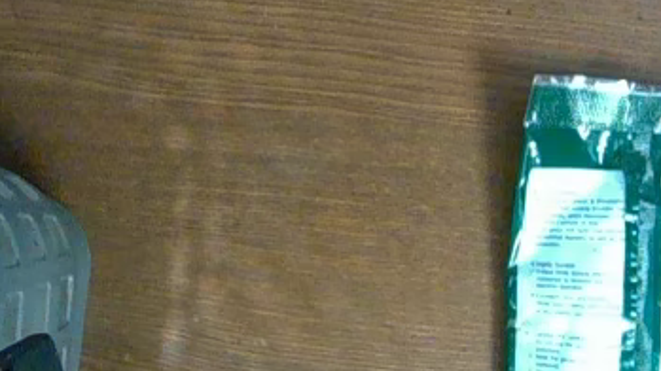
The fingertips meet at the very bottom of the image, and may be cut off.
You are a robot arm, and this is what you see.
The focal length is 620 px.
### how far is the packet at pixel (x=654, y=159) in front of gripper along the direction its pointing
[centimetres] Format: JSON
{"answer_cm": 19.8}

### how far left-right is the packet relative to the hand
[centimetres] Format: JSON Positive means right.
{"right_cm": 13.7}

